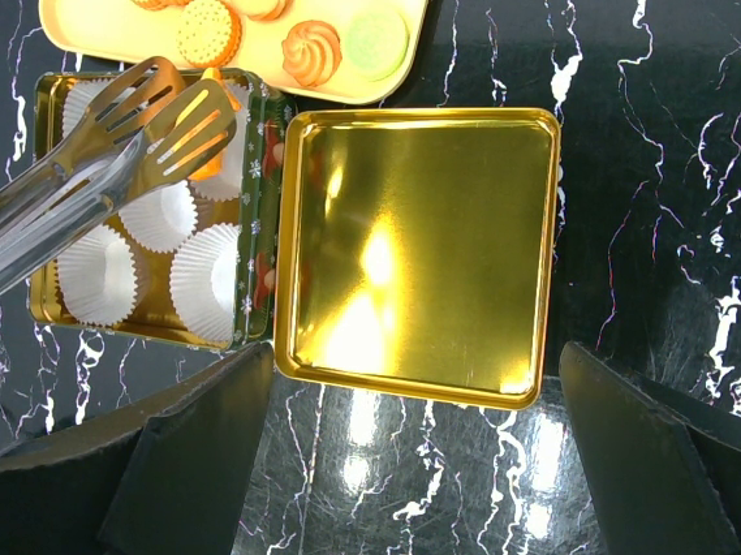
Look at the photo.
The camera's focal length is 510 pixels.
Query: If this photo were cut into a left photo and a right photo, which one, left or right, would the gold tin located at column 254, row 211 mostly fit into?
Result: left
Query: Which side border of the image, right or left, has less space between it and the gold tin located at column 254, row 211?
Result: left
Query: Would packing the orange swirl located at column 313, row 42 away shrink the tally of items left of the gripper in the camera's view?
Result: yes
